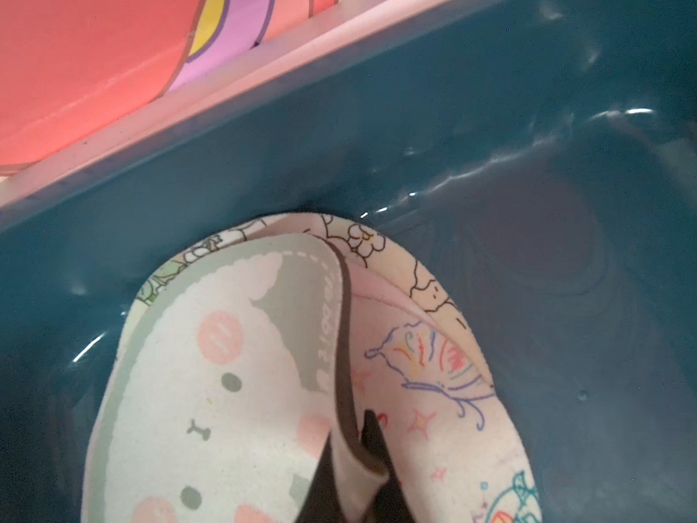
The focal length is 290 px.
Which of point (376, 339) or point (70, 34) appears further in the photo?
point (70, 34)

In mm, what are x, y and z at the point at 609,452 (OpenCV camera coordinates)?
(103, 70, 112)

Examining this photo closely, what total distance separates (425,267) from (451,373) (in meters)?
0.043

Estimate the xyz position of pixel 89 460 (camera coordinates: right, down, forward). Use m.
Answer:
(-0.115, 0.083, 0.134)

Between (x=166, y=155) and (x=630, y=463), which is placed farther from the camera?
(x=630, y=463)

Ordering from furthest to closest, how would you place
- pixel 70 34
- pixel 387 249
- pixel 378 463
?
pixel 70 34 > pixel 387 249 > pixel 378 463

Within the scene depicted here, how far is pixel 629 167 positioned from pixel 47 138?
33.4 cm

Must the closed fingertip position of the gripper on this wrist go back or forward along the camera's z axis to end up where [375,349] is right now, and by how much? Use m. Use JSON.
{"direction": "forward", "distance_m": 0.024}

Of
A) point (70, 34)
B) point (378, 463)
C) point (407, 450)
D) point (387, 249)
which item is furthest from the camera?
point (70, 34)

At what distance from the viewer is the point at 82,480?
0.140 meters

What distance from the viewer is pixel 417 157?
5.05 inches

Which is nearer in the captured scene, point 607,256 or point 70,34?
point 607,256

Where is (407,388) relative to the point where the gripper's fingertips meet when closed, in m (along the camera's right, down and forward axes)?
(0.019, -0.004, 0.020)

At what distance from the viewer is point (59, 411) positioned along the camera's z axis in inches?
5.63

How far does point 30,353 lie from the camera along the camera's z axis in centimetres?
13.6

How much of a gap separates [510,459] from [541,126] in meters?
0.134

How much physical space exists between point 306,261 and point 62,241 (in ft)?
0.268

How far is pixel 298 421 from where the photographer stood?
11.9 cm

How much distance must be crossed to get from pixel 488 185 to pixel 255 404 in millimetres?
138

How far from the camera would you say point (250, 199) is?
11.8cm

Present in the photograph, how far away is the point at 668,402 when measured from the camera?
11.2 cm

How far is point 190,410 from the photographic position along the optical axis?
127 mm

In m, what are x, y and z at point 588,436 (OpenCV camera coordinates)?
(0.096, 0.065, 0.114)

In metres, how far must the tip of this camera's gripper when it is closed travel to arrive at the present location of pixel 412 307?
0.048

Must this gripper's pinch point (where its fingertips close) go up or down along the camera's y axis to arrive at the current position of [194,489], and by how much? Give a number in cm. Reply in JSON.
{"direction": "down", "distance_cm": 3.7}

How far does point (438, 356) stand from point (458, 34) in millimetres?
104

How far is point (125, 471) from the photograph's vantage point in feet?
0.423
